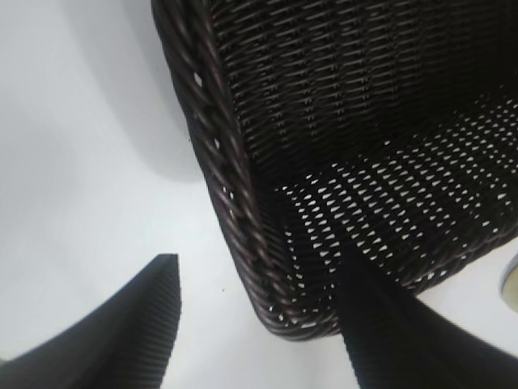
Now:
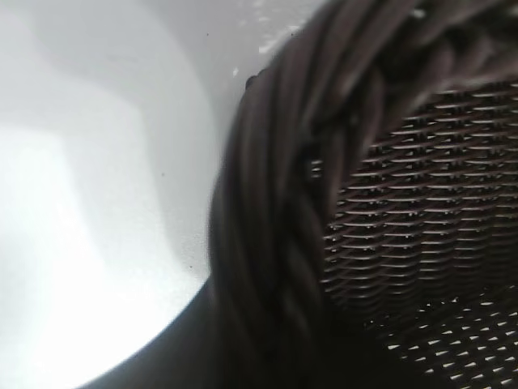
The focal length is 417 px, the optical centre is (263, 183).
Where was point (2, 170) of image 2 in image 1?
[44, 79]
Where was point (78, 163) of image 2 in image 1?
[95, 68]
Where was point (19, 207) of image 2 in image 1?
[60, 106]
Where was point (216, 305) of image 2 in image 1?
on the gripper
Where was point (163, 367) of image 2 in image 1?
on the gripper
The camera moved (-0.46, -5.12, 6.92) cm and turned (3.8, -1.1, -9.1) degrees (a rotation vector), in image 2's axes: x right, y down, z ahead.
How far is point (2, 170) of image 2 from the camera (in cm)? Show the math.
In image 1: (44, 79)
Lens distortion: small
Without the rotation = (44, 79) rotated by (-3.8, 1.1, 9.1) degrees = (74, 77)
Disparity in y = 77 - 170 = -93 px
Pixels from centre = 77 - 183 = -106 px
Depth = (focal length · move down - pixels from centre · move ahead) / disparity = (417 · (-5.12) - (-106) · 6.92) / (-93) = (-2135.04 - (-733.52)) / (-93) = -1401.52 / (-93) = 15.1 cm
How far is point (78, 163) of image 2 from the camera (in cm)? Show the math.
In image 1: (95, 68)
Lens distortion: small
Without the rotation = (95, 68) rotated by (-3.8, 1.1, 9.1) degrees = (125, 74)
Disparity in y = 74 - 163 = -89 px
Pixels from centre = 74 - 183 = -109 px
Depth = (focal length · move down - pixels from centre · move ahead) / disparity = (417 · (-5.12) - (-109) · 6.92) / (-89) = (-2135.04 - (-754.28)) / (-89) = -1380.76 / (-89) = 15.5 cm
